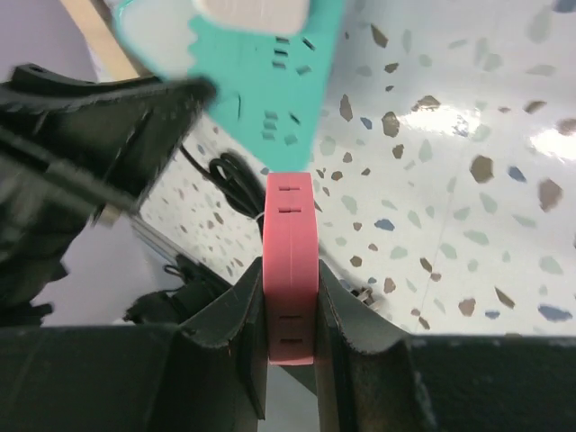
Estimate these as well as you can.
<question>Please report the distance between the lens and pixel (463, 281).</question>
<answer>Seen from the camera, pixel (463, 281) lies at a depth of 27.9 centimetres.</answer>
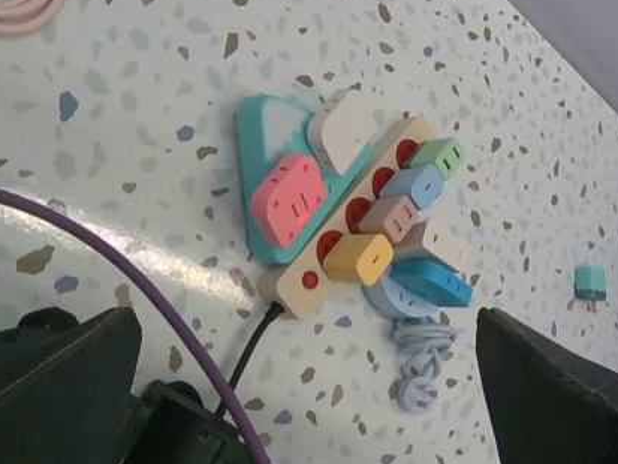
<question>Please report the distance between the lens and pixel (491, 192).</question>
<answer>Seen from the camera, pixel (491, 192) lies at a depth of 69.2 centimetres.</answer>
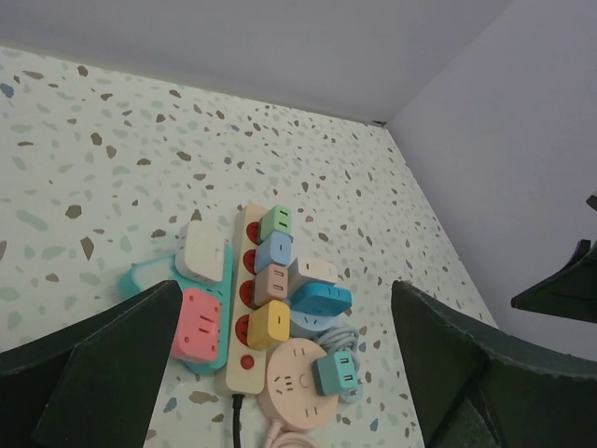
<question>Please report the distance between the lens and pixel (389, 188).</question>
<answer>Seen from the camera, pixel (389, 188) lies at a depth of 82.4 centimetres.</answer>
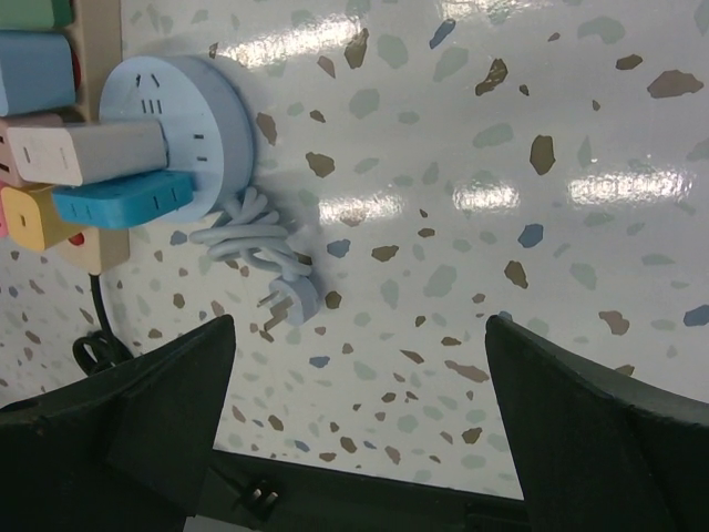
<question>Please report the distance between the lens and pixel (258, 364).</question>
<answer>Seen from the camera, pixel (258, 364) lies at a depth of 37.1 centimetres.</answer>
